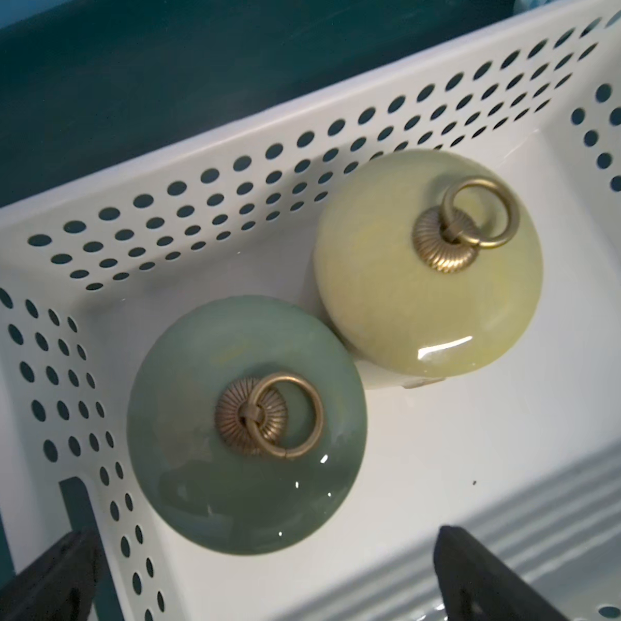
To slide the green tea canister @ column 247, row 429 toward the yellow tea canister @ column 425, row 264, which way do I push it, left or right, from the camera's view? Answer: right
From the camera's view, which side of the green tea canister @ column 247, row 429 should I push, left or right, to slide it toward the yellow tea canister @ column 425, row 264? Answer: left
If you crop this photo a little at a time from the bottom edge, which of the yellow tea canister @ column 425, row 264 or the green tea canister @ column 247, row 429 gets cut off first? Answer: the green tea canister
